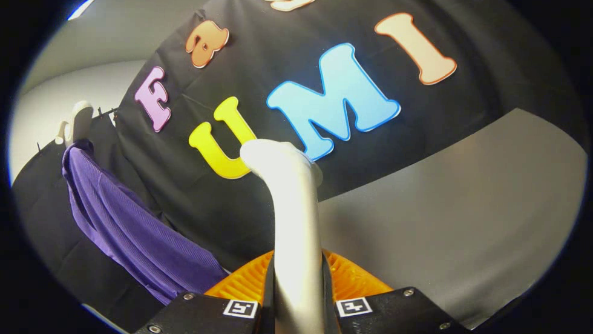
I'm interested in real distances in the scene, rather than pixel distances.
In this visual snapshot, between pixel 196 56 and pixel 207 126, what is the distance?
0.372m

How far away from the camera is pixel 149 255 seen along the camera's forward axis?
208mm

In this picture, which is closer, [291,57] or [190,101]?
[291,57]

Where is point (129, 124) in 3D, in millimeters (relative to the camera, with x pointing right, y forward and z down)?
(-989, 834, -286)

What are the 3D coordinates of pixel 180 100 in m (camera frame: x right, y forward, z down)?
(-0.521, 0.731, -0.341)

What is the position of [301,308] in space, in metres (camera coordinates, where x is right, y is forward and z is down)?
(0.003, 0.079, 0.086)

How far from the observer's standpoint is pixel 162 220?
89.6 centimetres

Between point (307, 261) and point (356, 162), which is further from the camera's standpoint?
point (356, 162)

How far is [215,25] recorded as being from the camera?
566mm

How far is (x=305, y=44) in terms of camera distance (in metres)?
0.513

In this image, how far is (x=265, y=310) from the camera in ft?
0.211

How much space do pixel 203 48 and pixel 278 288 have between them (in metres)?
0.917

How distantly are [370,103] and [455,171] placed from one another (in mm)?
376

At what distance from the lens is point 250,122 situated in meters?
0.683

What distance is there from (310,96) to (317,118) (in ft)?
0.272

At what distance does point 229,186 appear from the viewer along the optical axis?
2.642 feet

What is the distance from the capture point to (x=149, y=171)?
882 mm

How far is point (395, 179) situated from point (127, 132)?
1311 mm

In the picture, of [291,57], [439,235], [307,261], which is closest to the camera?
[307,261]

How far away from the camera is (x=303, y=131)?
0.639m

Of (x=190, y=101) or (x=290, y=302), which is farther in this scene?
(x=190, y=101)

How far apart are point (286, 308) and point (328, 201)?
1.051ft

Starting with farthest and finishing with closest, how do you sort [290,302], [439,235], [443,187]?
1. [443,187]
2. [439,235]
3. [290,302]
